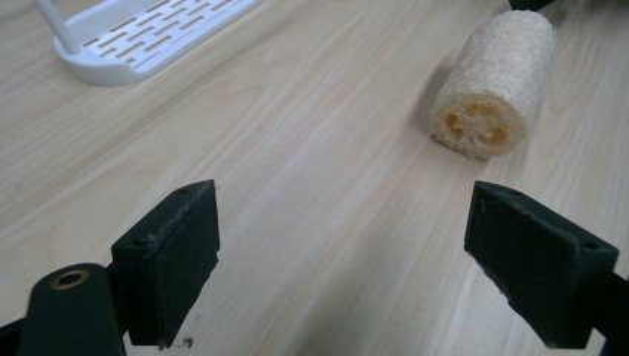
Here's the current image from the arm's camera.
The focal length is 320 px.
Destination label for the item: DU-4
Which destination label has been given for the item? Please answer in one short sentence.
The destination label given is DU-4.

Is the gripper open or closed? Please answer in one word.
Open

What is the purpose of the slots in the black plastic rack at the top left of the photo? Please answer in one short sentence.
The slotted rack is white rather than black, and its slots would allow water to drain.

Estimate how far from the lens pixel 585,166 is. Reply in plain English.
Roughly 7.4 inches from the viewpoint.

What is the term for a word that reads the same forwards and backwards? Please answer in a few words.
A palindrome

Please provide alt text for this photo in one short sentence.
A robot gripper faces a pale wood-grain surface holding a loofah and a slotted white plastic item.

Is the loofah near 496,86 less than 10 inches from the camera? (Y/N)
Y

